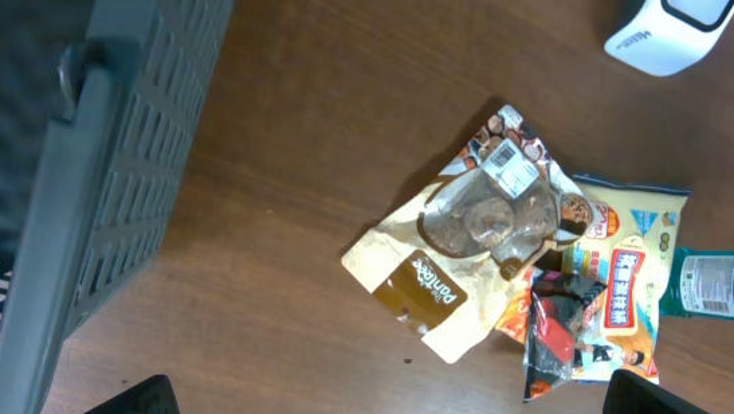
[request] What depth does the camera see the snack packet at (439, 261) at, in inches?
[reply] 16.4 in
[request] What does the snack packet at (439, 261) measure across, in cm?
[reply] 12.9 cm
